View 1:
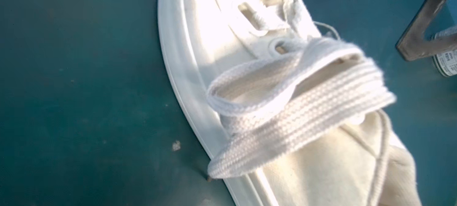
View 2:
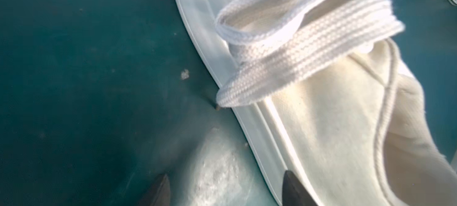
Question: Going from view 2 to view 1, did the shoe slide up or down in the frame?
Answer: down

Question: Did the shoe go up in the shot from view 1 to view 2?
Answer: yes

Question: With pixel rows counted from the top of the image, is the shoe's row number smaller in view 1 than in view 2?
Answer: no

